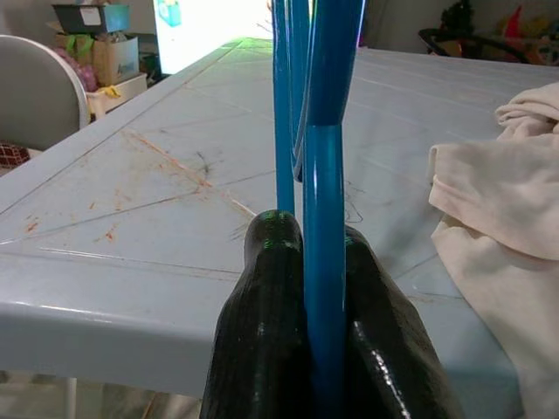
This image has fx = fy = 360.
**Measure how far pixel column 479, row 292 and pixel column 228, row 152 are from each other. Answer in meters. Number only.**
0.207

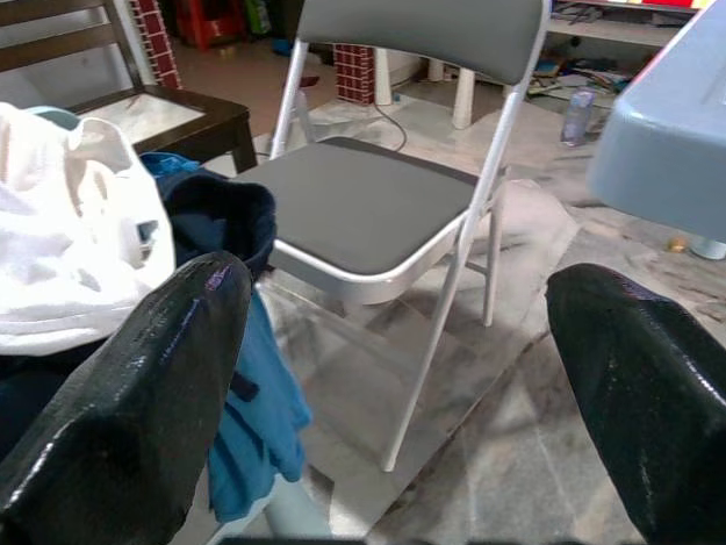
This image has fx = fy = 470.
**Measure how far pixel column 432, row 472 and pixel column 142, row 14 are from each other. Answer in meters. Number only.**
1.304

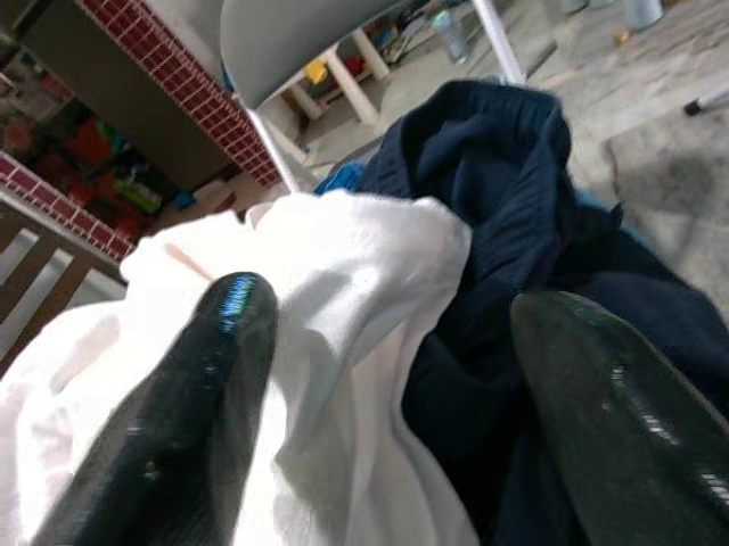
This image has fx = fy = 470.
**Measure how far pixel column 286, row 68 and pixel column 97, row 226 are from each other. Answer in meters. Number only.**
0.772

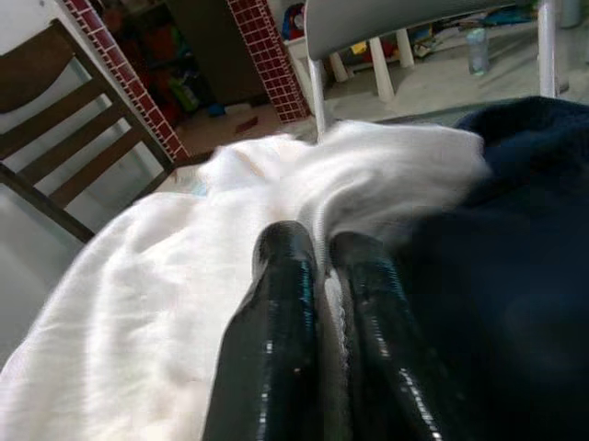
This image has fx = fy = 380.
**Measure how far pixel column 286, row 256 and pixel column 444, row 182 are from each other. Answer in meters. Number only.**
0.065

